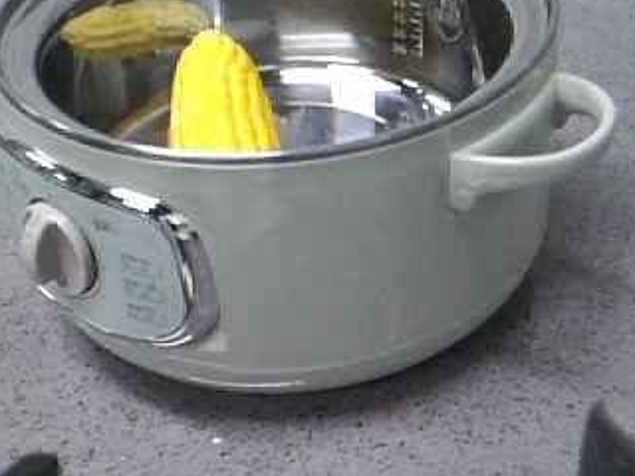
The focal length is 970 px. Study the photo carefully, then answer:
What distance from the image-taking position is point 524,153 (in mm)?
366

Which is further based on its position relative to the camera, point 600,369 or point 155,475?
point 600,369

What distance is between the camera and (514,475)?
1.261ft

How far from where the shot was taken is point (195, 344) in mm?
375

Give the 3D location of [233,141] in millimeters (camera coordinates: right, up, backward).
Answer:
(-36, 41, -415)

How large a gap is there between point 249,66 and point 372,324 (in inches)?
6.26

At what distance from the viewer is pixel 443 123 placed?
33.8cm

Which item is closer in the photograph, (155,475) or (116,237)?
(116,237)

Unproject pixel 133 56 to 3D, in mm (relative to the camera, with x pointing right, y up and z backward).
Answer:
(-90, 89, -478)

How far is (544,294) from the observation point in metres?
0.463

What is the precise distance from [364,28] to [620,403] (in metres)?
0.225

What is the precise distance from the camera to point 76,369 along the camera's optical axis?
1.448ft

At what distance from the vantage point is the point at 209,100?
437mm

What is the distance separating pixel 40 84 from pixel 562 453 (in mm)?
257

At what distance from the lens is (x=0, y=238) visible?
1.709 ft

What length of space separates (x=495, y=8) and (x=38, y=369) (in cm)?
26.1

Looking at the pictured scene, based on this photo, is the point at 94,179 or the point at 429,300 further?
the point at 429,300

